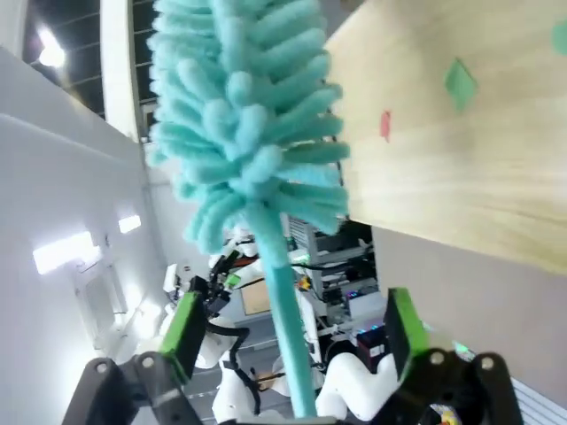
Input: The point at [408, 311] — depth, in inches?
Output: Approximately 4.5 inches.
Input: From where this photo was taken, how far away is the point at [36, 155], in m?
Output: Approximately 1.612 metres.
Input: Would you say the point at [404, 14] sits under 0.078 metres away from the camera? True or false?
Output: False.
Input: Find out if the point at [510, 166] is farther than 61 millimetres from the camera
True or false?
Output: True.
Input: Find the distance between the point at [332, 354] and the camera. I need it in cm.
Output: Approximately 247.8 centimetres.
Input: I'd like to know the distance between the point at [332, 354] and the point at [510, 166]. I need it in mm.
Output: Approximately 2633 millimetres.
